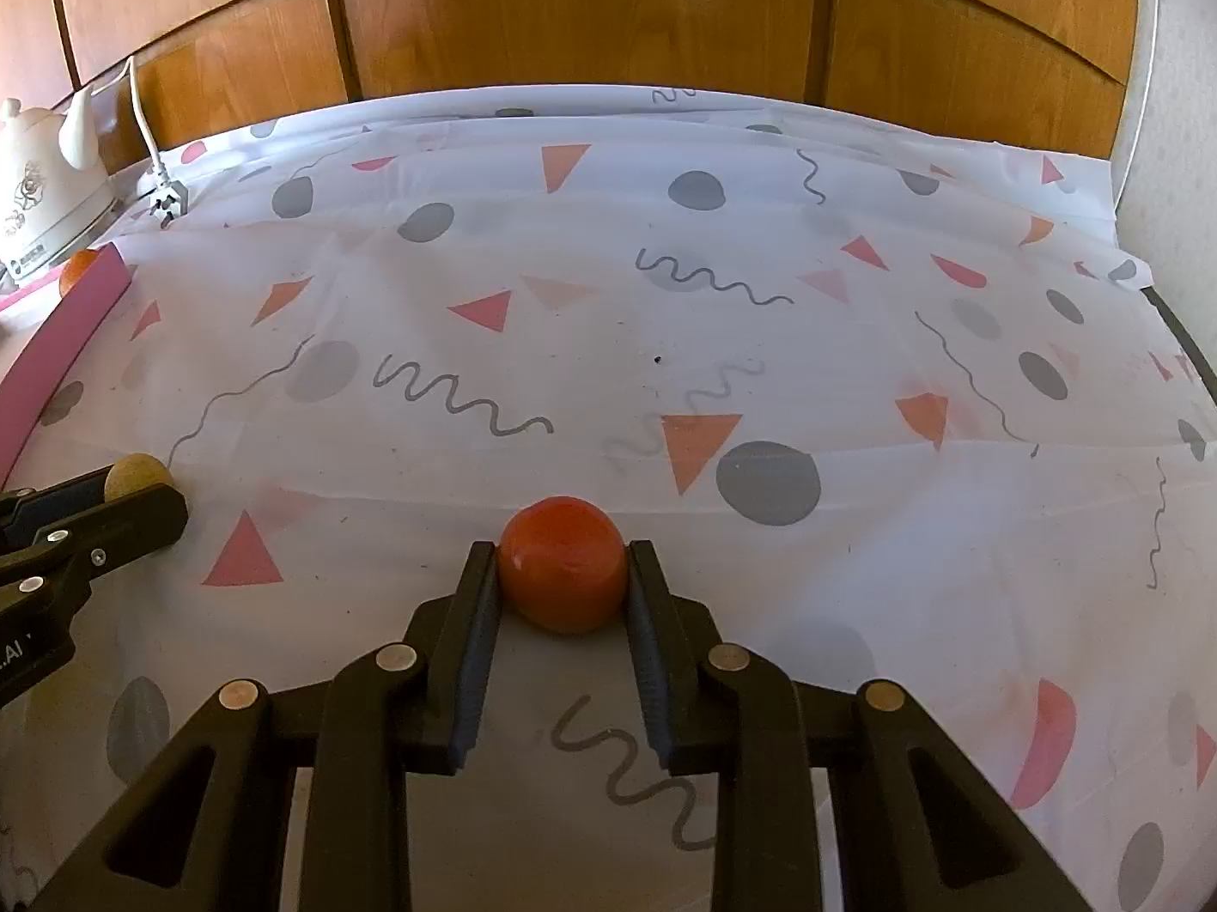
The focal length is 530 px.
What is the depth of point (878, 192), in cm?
22.9
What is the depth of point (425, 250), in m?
0.232
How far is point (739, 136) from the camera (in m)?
0.303
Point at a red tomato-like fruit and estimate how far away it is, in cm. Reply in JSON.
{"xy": [560, 555], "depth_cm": 10.5}
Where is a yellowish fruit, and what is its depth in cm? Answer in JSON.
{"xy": [130, 474], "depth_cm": 12.4}
